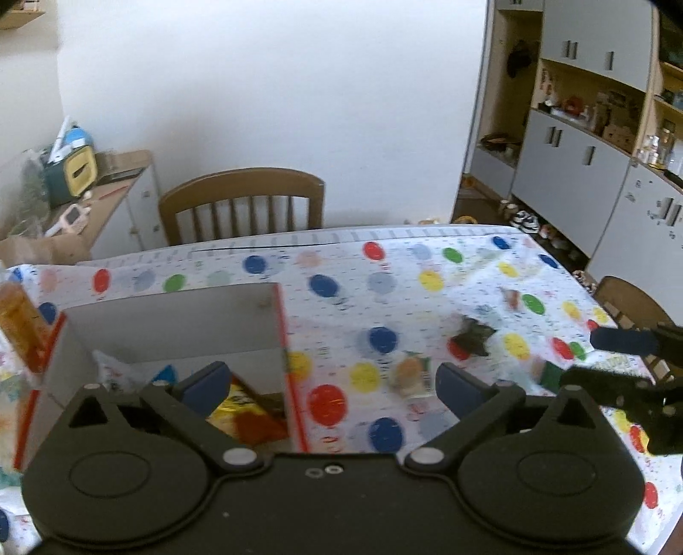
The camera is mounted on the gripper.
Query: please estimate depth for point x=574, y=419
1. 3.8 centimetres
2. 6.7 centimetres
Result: 2.
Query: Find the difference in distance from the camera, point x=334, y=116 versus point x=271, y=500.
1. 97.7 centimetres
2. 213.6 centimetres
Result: 1.
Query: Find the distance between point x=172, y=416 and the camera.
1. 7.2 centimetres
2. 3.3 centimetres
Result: 1.
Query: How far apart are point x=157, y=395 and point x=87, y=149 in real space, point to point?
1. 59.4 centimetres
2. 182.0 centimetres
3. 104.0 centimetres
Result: 3.
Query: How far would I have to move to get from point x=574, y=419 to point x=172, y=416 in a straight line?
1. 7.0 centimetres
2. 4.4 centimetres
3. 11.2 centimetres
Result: 3.
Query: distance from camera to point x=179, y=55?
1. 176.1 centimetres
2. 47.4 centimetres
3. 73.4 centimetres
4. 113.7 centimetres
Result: 3.
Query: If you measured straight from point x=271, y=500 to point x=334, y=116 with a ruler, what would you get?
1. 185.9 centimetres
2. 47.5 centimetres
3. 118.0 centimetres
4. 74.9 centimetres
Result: 3.
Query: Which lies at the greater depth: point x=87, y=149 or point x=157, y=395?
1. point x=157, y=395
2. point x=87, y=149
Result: 2.
